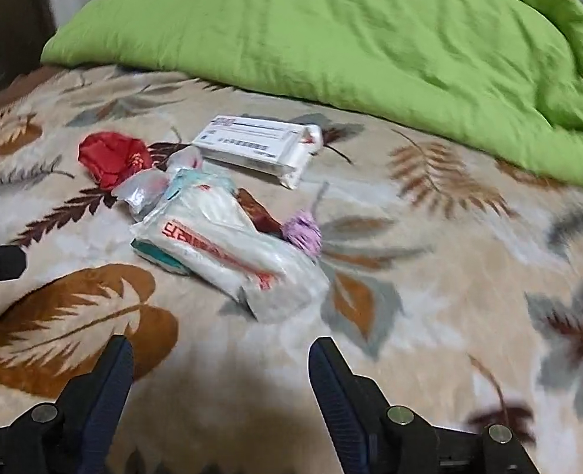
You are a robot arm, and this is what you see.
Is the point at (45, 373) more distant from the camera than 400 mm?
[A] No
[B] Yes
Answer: A
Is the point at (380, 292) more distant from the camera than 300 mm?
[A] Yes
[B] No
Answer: B
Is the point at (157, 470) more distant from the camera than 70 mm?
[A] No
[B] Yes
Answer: B
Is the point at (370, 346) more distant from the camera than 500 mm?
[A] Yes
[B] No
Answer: B
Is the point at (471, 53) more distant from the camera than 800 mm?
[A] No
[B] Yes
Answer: A
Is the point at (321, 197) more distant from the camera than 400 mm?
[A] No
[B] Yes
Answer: A
